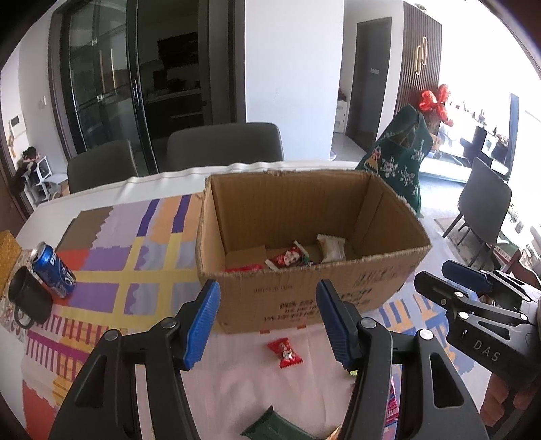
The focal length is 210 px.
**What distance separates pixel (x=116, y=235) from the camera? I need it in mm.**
Pixel (x=116, y=235) sits about 380 millimetres away.

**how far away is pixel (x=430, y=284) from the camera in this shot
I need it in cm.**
Maybe 12.0 centimetres.

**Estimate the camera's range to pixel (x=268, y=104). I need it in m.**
1.127 metres.

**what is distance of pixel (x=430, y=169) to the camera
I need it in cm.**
191.0 centimetres or so.

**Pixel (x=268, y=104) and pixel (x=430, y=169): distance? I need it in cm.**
Looks like 215.6 centimetres.

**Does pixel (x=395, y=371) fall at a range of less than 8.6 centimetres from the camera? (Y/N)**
N

